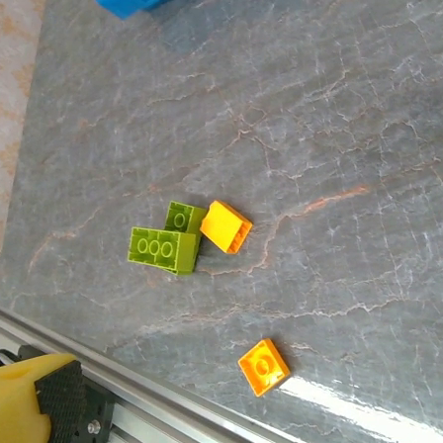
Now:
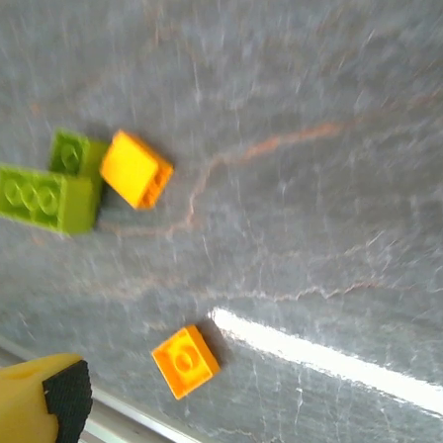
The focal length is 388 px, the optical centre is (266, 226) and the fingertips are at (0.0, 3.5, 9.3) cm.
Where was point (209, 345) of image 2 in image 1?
[281, 354]
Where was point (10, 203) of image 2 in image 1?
[140, 253]
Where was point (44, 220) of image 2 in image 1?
[164, 263]
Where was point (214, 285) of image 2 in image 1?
[283, 308]
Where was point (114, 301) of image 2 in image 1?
[208, 325]
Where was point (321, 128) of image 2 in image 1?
[357, 188]
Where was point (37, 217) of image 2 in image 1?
[159, 261]
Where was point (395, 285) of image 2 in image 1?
[418, 298]
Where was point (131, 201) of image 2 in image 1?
[223, 248]
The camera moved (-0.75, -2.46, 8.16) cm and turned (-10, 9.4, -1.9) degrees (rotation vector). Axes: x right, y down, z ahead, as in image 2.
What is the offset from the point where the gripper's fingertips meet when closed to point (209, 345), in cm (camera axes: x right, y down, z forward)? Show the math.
Same point in image 1: (281, 354)
Lens distortion: small
With the camera's turn undone = (281, 354) rotated by (10, -9.4, 1.9) degrees = (215, 282)
Parallax in y = 282 - 345 = -63 px
Pixels from centre = 282 - 226 = 56 px
Depth = (focal length * move down - pixels from centre * move ahead) / parallax = (388 * (-2.46) - 56 * 8.16) / (-63) = (-954.48 - 456.96) / (-63) = -1411.44 / (-63) = 22.4 cm
Right of the camera = (x - centre x) * depth / focal length = (209 - 266) * 22.4 / 388 = -3.3 cm
Down from the camera = (y - centre y) * depth / focal length = (345 - 226) * 22.4 / 388 = 6.9 cm
Offset = (right, down, depth) - fingertips = (-3.3, 6.9, 22.4) - (0.0, 3.5, 9.3) = (-3.3, 3.4, 13.1) cm
Between the fingers? no
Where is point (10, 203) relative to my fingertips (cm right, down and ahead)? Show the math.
Same point in image 1: (140, 253)
Lens distortion: small
With the camera's turn undone = (140, 253) rotated by (10, -9.4, 1.9) degrees = (64, 179)
Parallax in x = 64 - 10 = 54 px
Pixels from centre = 64 - 266 = -202 px
Depth = (focal length * move right - pixels from centre * move ahead) / parallax = (388 * (-0.75) - (-202) * 8.16) / 54 = (-291 - (-1648.32)) / 54 = 1357.32 / 54 = 25.1 cm
Right of the camera ≈ -16.7 cm
Down from the camera ≈ -1.5 cm
Offset = (right, down, depth) - fingertips = (-16.7, -1.5, 25.1) - (0.0, 3.5, 9.3) = (-16.7, -5.0, 15.8) cm
Between the fingers? no
